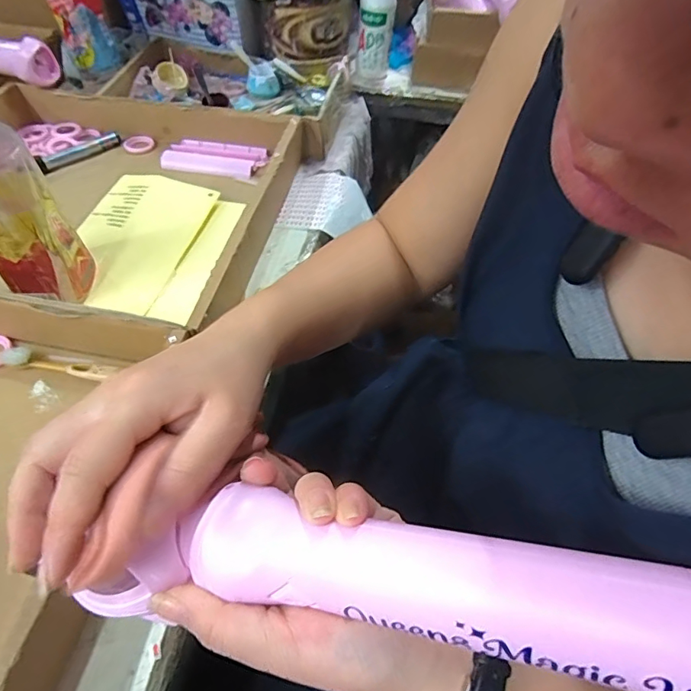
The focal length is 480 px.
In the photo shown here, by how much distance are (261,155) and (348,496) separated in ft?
1.667

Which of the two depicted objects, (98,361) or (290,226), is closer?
(98,361)

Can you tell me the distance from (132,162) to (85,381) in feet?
1.091

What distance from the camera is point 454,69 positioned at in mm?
728

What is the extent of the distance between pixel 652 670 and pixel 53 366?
42.8 cm

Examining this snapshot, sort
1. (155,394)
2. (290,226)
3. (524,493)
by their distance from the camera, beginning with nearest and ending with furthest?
(155,394), (524,493), (290,226)

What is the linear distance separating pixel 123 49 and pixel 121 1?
0.188 ft

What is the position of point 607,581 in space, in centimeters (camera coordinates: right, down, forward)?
(8.1, 7.4, 14.7)

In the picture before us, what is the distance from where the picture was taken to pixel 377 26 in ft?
2.332

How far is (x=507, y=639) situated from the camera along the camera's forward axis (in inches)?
5.73

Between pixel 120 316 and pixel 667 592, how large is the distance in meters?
0.365

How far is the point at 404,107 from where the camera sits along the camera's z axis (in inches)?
29.92

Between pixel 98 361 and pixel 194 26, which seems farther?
pixel 194 26

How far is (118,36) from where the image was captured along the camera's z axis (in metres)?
0.699

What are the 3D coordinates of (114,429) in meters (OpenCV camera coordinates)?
(-0.094, 0.034, 0.189)

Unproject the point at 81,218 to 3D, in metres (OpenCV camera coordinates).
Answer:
(-0.288, -0.136, 0.518)

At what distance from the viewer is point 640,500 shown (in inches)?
7.77

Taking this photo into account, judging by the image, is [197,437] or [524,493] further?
[524,493]

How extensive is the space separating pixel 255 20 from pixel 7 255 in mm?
517

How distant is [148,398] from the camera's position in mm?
200

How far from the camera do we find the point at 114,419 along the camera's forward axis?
0.628ft

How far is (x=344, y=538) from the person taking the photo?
178 millimetres

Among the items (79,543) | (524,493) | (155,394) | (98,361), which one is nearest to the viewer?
(79,543)
